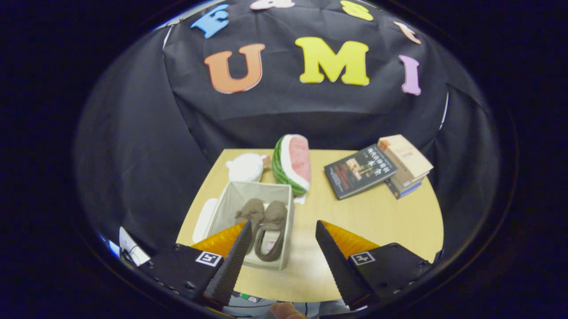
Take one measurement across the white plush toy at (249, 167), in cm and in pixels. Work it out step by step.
Physical size ≈ 15.3 cm
Edges: (227, 167), (264, 167)
Size in pixels = 264 - 227 = 37 px
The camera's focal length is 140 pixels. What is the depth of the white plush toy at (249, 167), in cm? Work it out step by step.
Distance from the camera = focal length · physical size / size in pixels = 140 · 15.3 / 37 = 57.9 cm
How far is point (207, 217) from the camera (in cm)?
46.1
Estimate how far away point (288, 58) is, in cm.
49.8
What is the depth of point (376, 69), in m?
0.462
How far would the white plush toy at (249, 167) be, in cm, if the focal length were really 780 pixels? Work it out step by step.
Distance from the camera = focal length · physical size / size in pixels = 780 · 15.3 / 37 = 322.5 cm
